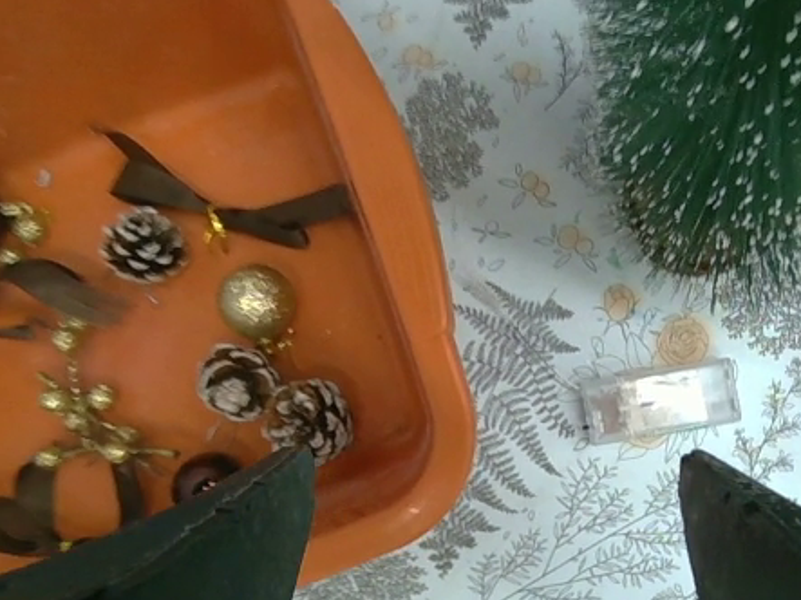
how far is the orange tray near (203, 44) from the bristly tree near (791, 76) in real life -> 286 mm or so.
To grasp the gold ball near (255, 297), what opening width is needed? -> I'd estimate 36 mm.
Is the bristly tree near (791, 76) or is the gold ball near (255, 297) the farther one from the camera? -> The gold ball is deeper.
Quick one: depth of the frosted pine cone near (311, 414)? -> The camera is 339 mm from the frosted pine cone near (311, 414).
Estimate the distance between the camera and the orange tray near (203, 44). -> Its depth is about 346 mm.
